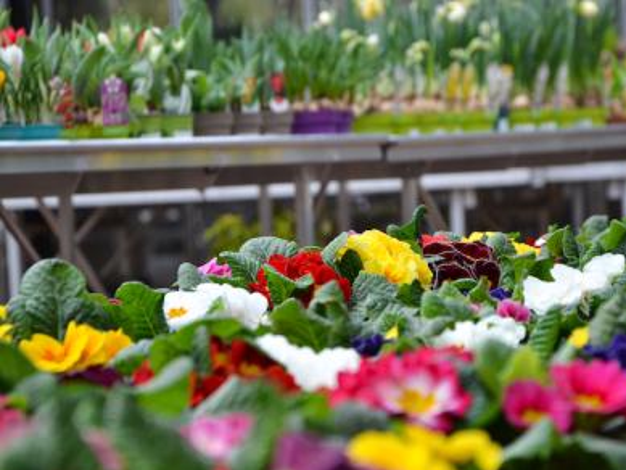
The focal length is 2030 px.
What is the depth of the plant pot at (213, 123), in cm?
499.6
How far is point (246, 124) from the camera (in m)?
5.125
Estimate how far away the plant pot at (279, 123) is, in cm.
519.1
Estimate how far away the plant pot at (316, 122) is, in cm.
523.4
